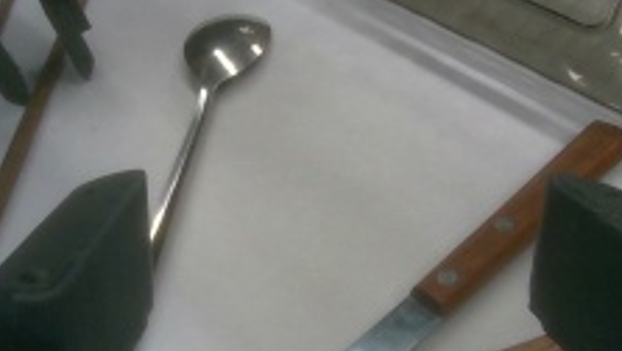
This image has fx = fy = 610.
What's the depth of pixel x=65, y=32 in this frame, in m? The camera is 0.240 m from pixel x=65, y=32.
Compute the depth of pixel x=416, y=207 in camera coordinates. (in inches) The depth is 8.4 in.
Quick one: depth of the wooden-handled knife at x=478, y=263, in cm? Close to 18.7 cm.
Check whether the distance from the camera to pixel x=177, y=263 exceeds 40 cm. no
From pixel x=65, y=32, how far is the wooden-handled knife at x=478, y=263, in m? 0.180 m or so.
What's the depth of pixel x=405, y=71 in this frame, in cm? Estimated at 25.2 cm.
